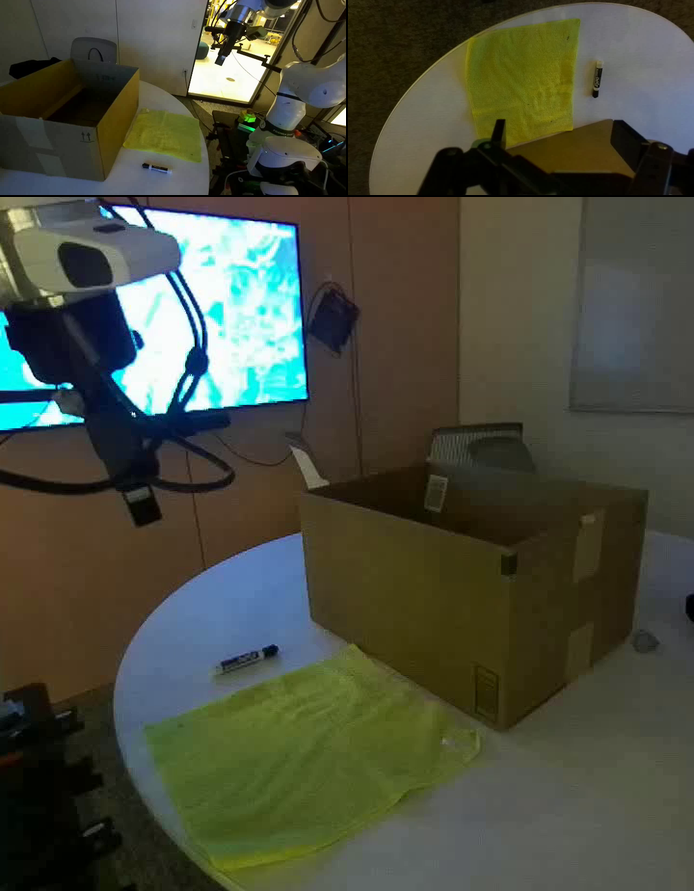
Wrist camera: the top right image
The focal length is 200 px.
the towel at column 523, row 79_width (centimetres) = 30.7
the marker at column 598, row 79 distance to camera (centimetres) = 60.5
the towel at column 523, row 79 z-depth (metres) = 0.547
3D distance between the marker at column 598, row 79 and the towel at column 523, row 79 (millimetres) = 234
